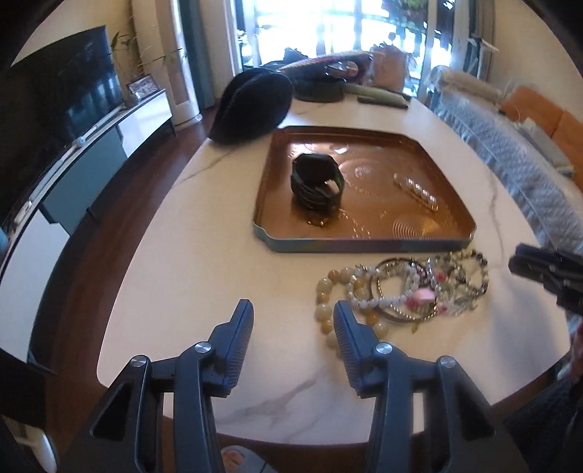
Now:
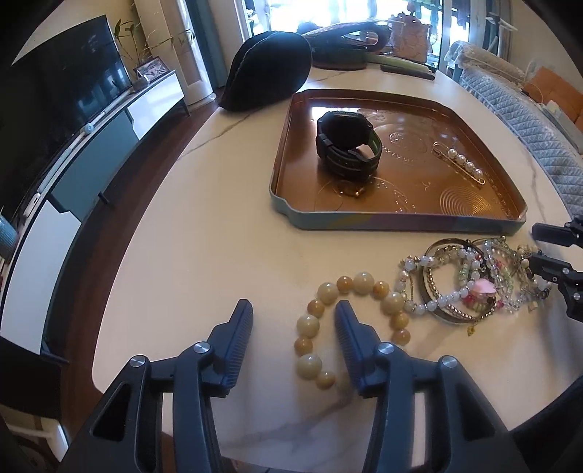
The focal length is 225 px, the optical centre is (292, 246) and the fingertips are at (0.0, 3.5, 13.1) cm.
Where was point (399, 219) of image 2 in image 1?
[355, 243]
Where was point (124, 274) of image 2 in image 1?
[128, 284]
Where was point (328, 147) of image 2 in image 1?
[300, 186]
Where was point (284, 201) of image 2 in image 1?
[263, 229]
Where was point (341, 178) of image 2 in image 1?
[310, 210]
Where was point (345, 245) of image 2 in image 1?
[311, 263]
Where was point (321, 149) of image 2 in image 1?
[294, 186]
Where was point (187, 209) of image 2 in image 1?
[184, 232]
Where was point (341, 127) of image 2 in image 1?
[311, 167]
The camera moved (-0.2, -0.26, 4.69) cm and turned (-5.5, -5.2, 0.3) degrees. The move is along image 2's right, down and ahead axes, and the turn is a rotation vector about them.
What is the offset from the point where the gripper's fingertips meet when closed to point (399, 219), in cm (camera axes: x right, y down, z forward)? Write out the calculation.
Same point in image 1: (355, 243)
Lens distortion: too large to triangulate
Depth ~ 14.5 cm
Right of the camera ~ 7.5 cm
Down from the camera ~ -1.9 cm
From the fingertips = (right, down, depth) - fingertips = (7.5, -1.9, 14.5) - (0.0, 3.5, 13.1) = (7.5, -5.4, 1.4) cm
If I closed now, would that point be between the fingertips? no
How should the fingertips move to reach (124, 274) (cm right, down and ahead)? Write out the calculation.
Same point in image 1: (128, 284)
Lens distortion: large, but it mostly cancels out here
Corrected for the turn = (128, 284) rotated by (5.5, 5.2, -0.3) degrees = (159, 261)
Shift in x = 159 - 124 = 35 px
Pixels from centre = 159 - 292 = -133 px
Depth = (focal length * move right - pixels from centre * move ahead) / shift = (225 * (-0.2) - (-133) * 4.69) / 35 = (-45 - (-623.77)) / 35 = 578.77 / 35 = 16.5 cm
Right of the camera ~ -15.7 cm
Down from the camera ~ 2.6 cm
From the fingertips = (right, down, depth) - fingertips = (-15.7, 2.6, 16.5) - (0.0, 3.5, 13.1) = (-15.7, -0.9, 3.4) cm
If I closed now, would that point be between the fingertips? no
